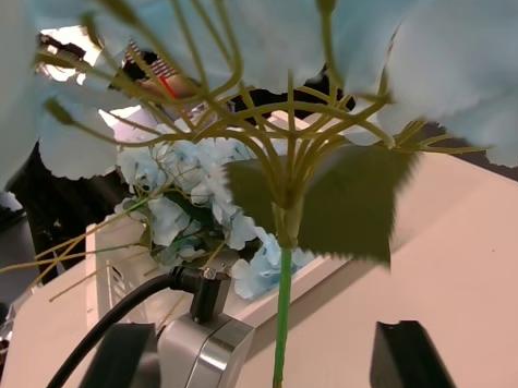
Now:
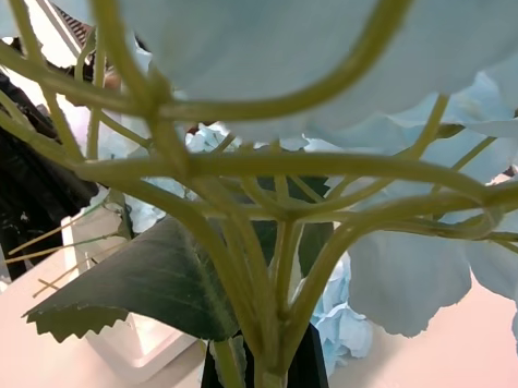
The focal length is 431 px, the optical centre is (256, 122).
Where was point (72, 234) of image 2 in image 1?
[95, 241]
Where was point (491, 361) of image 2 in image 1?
out of view
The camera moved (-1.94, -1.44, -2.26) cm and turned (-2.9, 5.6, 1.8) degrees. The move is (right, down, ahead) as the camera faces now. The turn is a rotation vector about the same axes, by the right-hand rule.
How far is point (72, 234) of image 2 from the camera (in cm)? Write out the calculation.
Same point in image 1: (95, 241)
Lens distortion: small
With the camera's turn undone = (95, 241) rotated by (2.9, -5.6, -1.8) degrees = (51, 228)
Parallax in x = 51 - 72 = -21 px
Pixels from centre = 51 - 256 = -205 px
Depth = (focal length * move right - pixels from centre * move ahead) / parallax = (431 * (-1.94) - (-205) * (-2.26)) / (-21) = (-836.14 - 463.3) / (-21) = -1299.44 / (-21) = 61.9 cm
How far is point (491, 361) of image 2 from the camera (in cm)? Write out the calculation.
Same point in image 1: out of view, so can't triangulate
Estimated depth: about 38.4 cm
